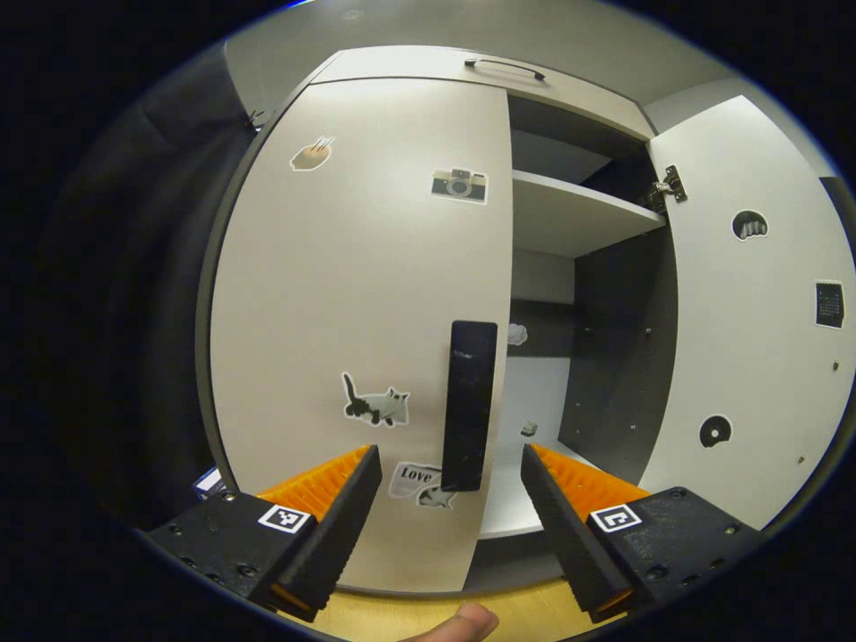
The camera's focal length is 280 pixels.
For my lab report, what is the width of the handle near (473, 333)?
29 mm.

